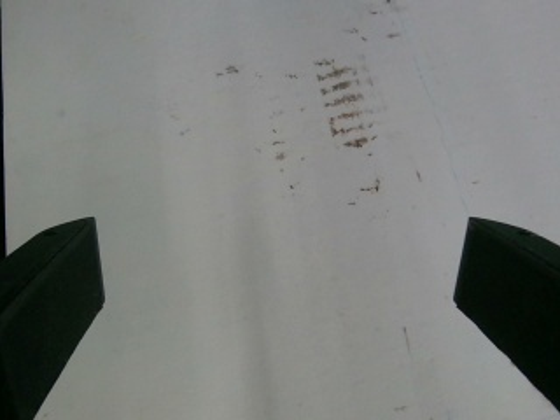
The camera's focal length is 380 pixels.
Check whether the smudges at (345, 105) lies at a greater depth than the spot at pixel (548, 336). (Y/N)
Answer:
Y.
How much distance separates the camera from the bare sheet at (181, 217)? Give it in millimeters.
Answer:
About 243 millimeters.
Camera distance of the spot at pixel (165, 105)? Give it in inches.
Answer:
About 10.3 inches.
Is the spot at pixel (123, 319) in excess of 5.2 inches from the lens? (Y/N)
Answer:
Y.
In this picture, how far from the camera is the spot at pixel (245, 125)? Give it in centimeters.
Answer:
About 26.4 centimeters.
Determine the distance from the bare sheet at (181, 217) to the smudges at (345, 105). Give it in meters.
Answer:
About 0.140 meters.
